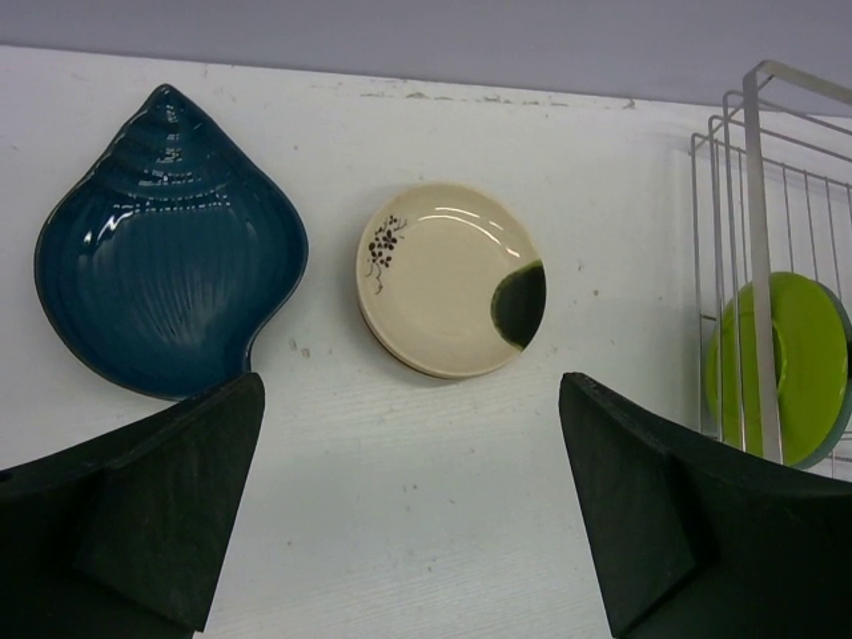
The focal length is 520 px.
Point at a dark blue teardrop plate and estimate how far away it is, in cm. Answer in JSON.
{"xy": [167, 245], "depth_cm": 33.6}
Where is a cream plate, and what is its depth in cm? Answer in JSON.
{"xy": [446, 280], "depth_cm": 40.3}
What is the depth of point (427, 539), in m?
0.378
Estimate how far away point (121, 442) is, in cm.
9.3
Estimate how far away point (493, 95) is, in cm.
48.8
